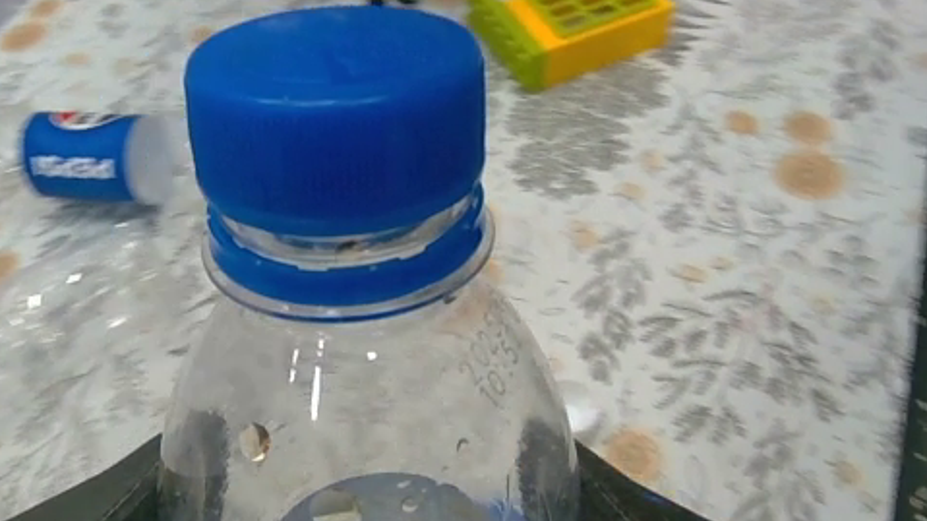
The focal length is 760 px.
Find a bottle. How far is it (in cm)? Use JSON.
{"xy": [76, 155], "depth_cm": 46.3}
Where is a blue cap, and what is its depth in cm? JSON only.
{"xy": [339, 117], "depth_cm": 6.5}
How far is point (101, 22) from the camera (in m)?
0.630
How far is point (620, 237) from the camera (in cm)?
44.4
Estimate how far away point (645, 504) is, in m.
0.098
